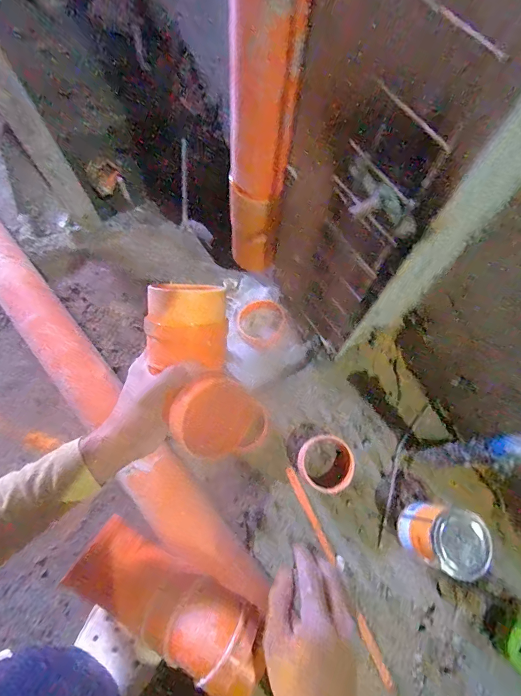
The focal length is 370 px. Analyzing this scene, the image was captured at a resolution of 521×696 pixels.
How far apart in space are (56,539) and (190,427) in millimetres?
256

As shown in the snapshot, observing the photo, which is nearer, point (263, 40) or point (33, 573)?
point (263, 40)

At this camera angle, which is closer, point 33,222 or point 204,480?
point 204,480

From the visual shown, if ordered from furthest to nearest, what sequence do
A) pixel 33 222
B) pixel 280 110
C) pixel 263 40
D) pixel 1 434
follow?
pixel 33 222, pixel 1 434, pixel 280 110, pixel 263 40

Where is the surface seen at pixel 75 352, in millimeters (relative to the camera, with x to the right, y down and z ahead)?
(-283, 7, 561)

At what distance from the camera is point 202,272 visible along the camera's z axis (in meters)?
0.739

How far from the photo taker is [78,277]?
721mm

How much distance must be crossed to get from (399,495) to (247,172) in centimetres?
52.7

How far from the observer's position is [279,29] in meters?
0.326

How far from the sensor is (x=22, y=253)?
2.188 feet

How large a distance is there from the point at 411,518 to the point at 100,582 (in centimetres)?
43.6

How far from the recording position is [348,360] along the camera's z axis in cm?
63.9

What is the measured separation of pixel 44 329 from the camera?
1.851ft

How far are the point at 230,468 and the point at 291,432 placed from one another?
0.113 m

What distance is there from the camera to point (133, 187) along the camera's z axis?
801 mm

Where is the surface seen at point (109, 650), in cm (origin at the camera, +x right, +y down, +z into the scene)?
(-18.8, 37.6, 45.7)

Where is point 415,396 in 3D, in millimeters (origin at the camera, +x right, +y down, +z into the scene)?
(256, 81, 605)

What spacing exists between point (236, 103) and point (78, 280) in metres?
0.476

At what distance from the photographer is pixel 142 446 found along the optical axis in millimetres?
389

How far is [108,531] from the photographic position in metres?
0.441

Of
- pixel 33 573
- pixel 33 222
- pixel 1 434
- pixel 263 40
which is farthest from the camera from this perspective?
pixel 33 222

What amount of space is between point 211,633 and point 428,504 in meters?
0.356

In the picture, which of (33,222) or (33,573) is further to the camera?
(33,222)
